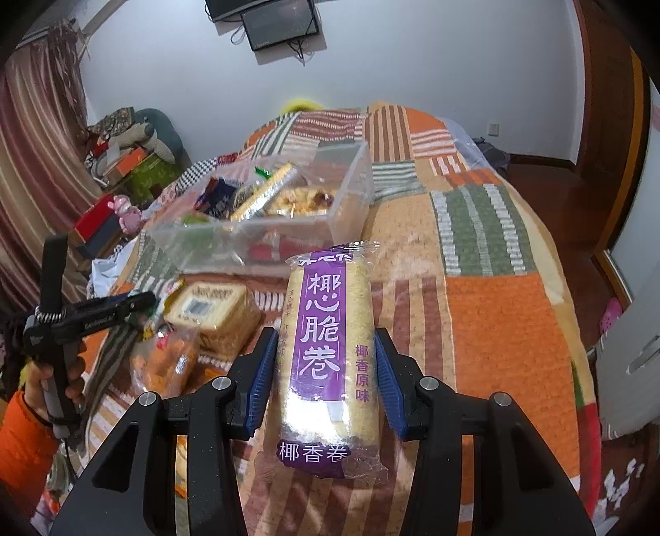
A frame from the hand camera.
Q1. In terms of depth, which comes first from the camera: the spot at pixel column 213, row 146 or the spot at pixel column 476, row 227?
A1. spot at pixel column 476, row 227

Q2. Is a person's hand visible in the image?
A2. Yes, a hand is visible at the left side of the image.

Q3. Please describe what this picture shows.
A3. A black gripper is positioned around a wrapped snack above a patchwork-patterned bed that holds a clear plastic bin and other packaged foods, while a person's hand holds a black device at the left.

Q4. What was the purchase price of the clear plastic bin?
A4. The photo cannot show its price.

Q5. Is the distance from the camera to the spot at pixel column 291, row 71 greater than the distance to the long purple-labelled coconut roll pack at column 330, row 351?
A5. yes

